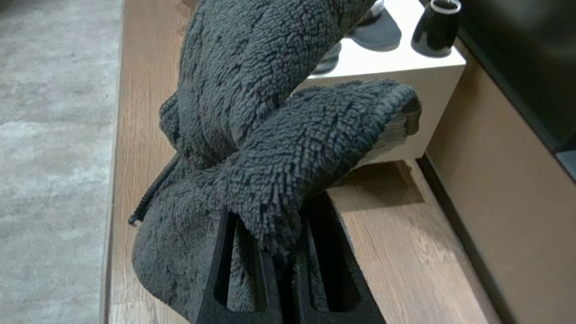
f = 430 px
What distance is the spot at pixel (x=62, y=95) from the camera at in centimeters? 139.1 cm
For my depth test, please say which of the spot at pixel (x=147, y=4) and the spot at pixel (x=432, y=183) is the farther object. the spot at pixel (x=147, y=4)
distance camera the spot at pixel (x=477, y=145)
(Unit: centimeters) 104.7 cm
